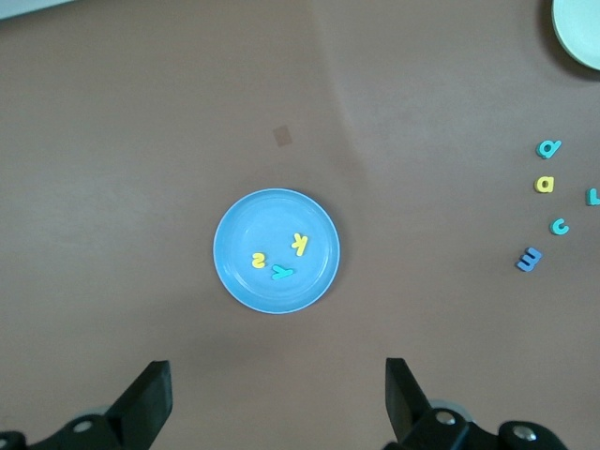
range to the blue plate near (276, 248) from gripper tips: 423 mm.
